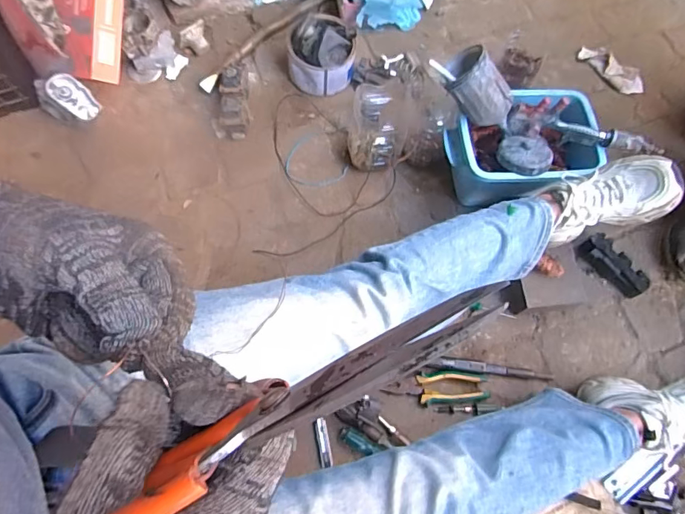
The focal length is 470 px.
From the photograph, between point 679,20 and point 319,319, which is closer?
point 319,319

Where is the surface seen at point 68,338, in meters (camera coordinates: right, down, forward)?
(-0.145, 0.043, 0.250)

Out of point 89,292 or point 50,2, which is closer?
point 89,292

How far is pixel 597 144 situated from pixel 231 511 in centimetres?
88.2

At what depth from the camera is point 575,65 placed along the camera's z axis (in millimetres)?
1110

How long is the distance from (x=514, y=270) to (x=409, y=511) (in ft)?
1.424

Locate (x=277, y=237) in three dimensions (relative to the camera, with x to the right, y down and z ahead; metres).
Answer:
(-0.131, -0.040, 0.956)

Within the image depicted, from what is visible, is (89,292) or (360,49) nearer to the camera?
(89,292)

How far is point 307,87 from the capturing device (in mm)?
1062

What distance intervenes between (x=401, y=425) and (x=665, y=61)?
1.019 metres

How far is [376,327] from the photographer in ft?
1.875

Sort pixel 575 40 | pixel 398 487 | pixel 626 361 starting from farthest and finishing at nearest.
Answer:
pixel 575 40 → pixel 626 361 → pixel 398 487

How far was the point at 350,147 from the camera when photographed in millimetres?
996

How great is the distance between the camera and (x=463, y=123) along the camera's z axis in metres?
0.899

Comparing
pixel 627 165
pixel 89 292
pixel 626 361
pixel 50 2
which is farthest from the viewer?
pixel 50 2

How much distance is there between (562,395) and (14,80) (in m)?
1.193

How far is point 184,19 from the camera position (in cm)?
116.2

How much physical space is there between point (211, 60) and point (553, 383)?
101.2 centimetres

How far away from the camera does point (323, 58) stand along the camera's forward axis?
102.3 cm

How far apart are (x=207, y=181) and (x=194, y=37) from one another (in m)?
0.361

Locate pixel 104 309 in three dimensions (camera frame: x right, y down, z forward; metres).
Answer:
(-0.110, 0.024, 0.219)

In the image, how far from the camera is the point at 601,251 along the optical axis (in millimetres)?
881

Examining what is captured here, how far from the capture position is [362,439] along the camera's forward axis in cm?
77.4
